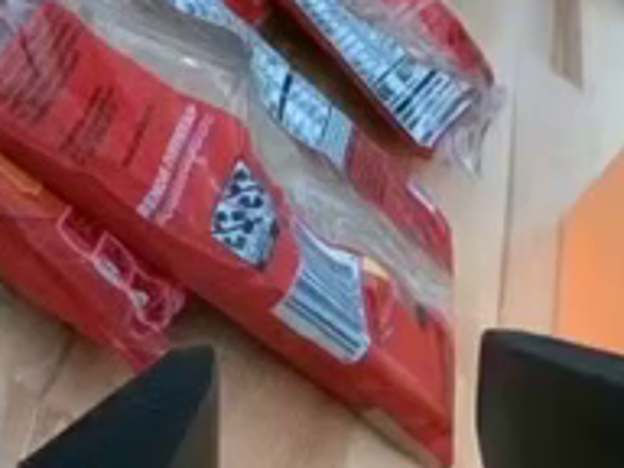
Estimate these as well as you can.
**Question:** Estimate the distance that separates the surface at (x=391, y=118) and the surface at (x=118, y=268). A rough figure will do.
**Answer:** ~16 centimeters

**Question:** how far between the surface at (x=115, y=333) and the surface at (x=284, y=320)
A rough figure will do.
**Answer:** ~5 centimeters

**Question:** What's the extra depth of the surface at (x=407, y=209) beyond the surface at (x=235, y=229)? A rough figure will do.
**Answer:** ~8 centimeters

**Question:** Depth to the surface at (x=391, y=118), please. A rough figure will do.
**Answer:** ~38 centimeters

